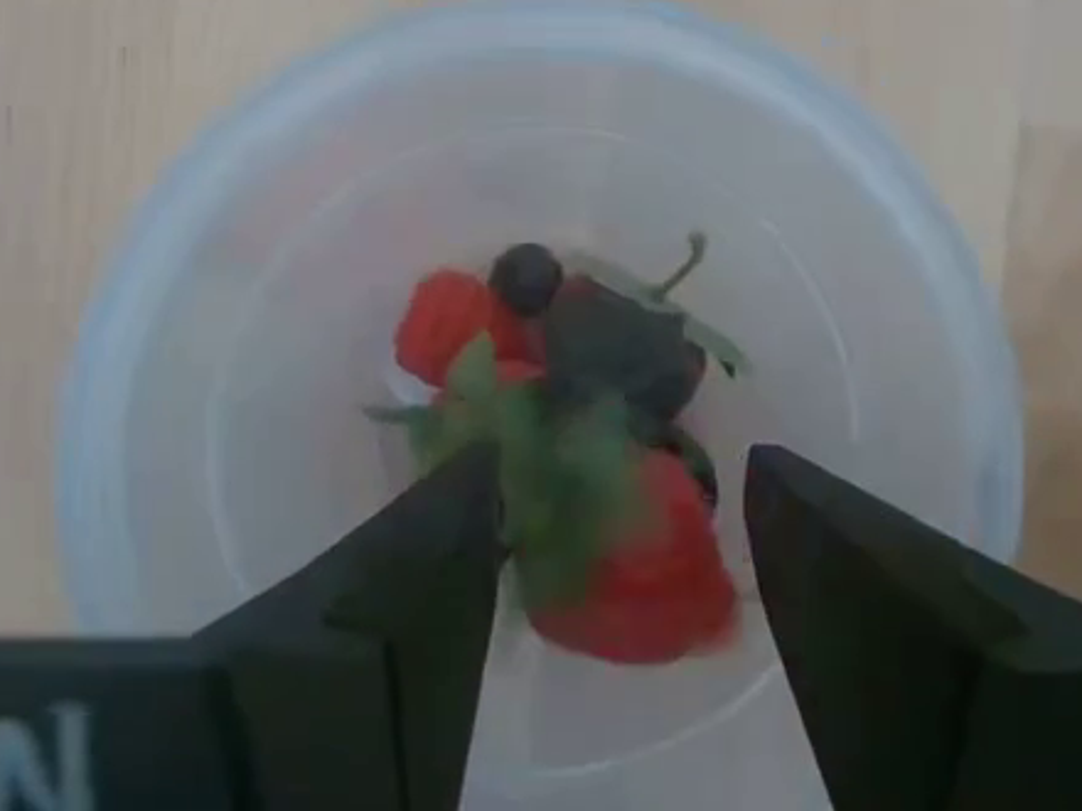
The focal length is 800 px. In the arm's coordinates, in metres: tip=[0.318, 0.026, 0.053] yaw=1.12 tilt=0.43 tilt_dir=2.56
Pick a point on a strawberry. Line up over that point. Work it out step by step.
Strawberry: at (652, 615)
Going straight down, the gripper lands at: (624, 502)
Offset right in the image ~ 0.002 m
Offset up in the image ~ -0.013 m
Image right, in the arm's axes = (cos(yaw), sin(yaw)) = (cos(1.12), sin(1.12)) = (0.436, 0.900)
Image up, in the arm's axes = (-sin(yaw), cos(yaw)) = (-0.900, 0.436)
Move = offset right * image right + offset up * image up = 0.002 * (0.436, 0.900) + (-0.013) * (-0.900, 0.436) = (0.013, -0.004) m
Goal = tip + move = (0.318, 0.026) + (0.013, -0.004) = (0.331, 0.022) m
Distance to move = sqrt(0.013**2 + (-0.004)**2) = 0.014 m
Lined up to begin with (within 0.02 m)? 0.014 < 0.02, so yes
